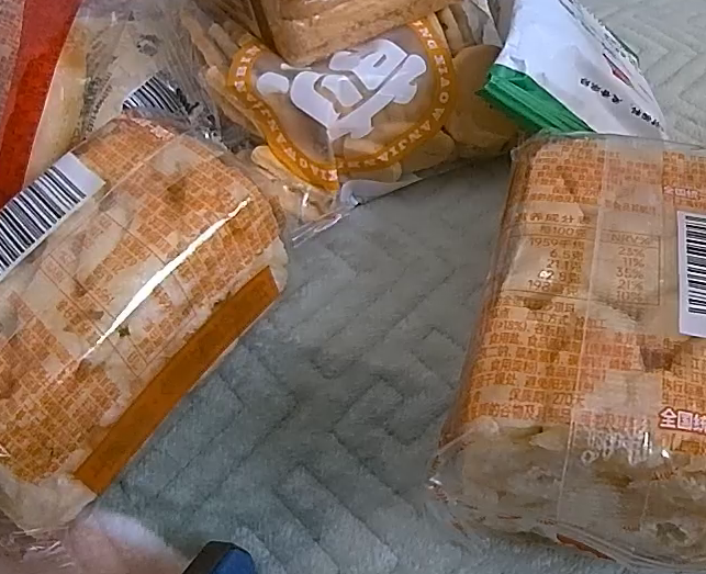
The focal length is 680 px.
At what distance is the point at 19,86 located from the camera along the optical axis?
0.557ft

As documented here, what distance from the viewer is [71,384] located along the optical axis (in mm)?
129

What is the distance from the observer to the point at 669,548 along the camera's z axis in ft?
0.344

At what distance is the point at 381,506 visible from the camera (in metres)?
0.132

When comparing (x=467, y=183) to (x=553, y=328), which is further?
(x=467, y=183)

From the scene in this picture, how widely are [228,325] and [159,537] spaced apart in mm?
49

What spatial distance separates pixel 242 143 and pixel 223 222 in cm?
4.0

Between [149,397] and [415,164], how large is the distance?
9.6 centimetres

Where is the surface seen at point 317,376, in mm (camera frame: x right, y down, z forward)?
(-8, 20, 157)

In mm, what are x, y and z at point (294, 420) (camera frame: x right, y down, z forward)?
(-14, 29, 150)

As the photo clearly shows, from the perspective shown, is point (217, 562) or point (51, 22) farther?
point (51, 22)

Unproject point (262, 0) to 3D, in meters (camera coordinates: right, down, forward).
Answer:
(-0.026, -0.071, 0.160)

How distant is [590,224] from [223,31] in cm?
11.5

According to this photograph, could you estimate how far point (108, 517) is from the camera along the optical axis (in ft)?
0.464

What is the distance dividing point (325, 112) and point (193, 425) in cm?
8.2

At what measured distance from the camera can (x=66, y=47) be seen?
17.1 centimetres

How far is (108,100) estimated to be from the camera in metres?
0.186

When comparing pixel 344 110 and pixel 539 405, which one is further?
pixel 344 110

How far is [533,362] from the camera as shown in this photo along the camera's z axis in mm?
111

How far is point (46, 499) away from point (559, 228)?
120mm

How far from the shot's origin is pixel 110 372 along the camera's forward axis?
0.438 feet
